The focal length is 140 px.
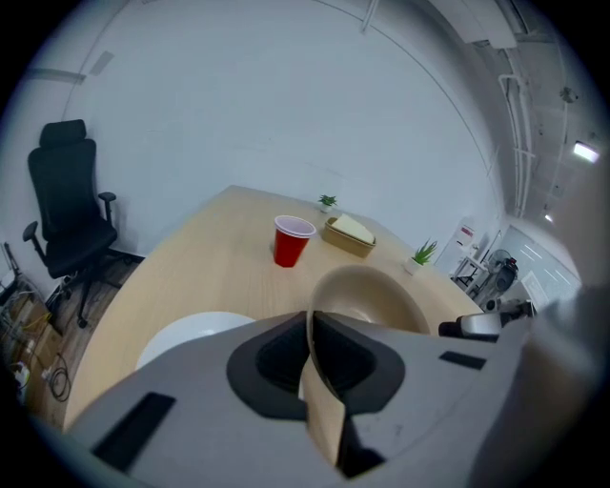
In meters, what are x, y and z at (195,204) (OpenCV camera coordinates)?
(-0.693, -0.230, 0.739)

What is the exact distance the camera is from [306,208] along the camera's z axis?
709mm

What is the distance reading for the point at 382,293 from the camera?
13.7cm

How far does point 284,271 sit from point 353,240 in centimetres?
22.4

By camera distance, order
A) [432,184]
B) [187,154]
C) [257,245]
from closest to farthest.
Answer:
1. [257,245]
2. [187,154]
3. [432,184]

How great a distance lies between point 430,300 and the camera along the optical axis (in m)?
0.308

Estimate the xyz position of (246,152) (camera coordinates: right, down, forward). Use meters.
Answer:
(-0.341, -0.495, 0.680)

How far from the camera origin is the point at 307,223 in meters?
0.277

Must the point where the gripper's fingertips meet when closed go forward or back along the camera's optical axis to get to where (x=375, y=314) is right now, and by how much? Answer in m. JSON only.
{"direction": "forward", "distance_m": 0.027}

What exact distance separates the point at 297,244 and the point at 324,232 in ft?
0.655

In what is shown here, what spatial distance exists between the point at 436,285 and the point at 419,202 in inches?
43.40

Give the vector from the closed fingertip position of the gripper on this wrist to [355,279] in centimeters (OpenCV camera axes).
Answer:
(3.9, -1.5, 3.0)

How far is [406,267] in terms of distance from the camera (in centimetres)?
42.7

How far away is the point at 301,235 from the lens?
227 millimetres

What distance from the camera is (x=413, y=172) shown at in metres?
0.973

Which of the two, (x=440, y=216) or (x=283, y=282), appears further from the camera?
(x=440, y=216)

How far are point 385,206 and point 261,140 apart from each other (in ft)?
3.298

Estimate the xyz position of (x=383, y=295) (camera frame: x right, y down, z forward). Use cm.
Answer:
(7.9, 5.7, 13.7)

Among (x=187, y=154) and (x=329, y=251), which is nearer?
(x=329, y=251)

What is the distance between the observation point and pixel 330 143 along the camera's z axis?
2.481ft

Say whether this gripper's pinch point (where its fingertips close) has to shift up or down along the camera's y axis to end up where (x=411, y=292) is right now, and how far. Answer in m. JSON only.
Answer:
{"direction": "down", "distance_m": 0.080}

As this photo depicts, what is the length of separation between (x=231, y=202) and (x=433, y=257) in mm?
2537

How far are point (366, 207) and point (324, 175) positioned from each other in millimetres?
417

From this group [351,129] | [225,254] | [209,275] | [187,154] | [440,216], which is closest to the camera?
[209,275]

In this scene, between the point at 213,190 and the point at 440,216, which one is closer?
the point at 213,190

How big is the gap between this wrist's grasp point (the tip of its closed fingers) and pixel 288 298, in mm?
109

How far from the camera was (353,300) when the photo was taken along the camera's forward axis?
0.462ft
